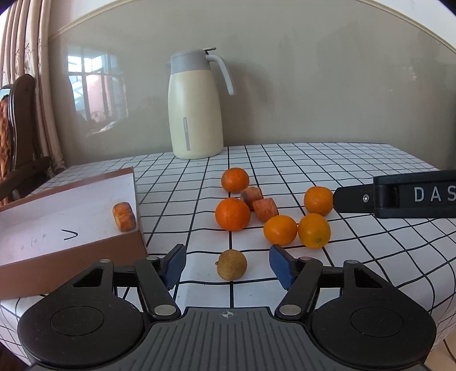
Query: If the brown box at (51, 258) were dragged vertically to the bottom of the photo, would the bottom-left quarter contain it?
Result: Yes
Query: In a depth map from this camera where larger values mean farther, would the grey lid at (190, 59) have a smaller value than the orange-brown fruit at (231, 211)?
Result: No
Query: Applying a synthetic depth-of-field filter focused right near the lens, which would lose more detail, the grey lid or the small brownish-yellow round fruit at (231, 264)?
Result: The grey lid
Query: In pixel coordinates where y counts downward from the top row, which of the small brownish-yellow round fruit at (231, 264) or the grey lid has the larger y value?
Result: The small brownish-yellow round fruit
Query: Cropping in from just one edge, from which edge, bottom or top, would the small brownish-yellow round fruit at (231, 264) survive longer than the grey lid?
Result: Top
